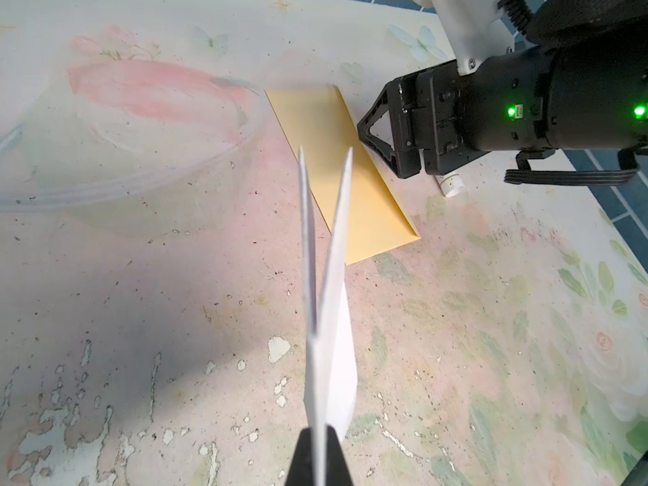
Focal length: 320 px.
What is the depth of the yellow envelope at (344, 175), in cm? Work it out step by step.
Physical span: about 21.9 cm
Opposite edges: (301, 89), (383, 251)
Span in the image = sqrt((383 - 301)^2 + (251 - 89)^2) = 182 px
Depth = focal length * physical span / span in the image = 320 * 21.9 / 182 = 38.5 cm
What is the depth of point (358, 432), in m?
0.26
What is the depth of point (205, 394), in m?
0.23
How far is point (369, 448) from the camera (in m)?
0.26
